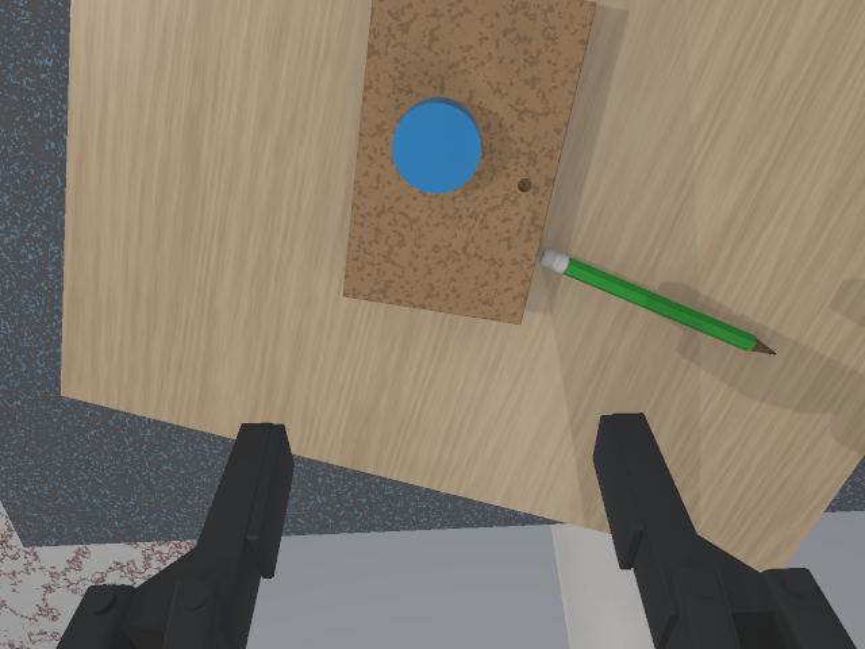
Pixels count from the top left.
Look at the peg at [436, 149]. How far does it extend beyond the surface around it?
17 millimeters
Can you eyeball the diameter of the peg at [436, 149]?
33 millimeters
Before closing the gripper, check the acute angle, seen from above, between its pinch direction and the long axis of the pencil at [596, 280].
24 deg
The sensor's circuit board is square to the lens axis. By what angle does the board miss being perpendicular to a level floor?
64 deg
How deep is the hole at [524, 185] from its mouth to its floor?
7 millimeters
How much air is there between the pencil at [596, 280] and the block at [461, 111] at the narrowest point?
4 millimeters
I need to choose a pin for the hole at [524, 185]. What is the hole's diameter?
6 millimeters
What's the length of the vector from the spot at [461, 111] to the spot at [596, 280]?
103 millimeters
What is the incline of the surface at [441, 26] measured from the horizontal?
0 deg
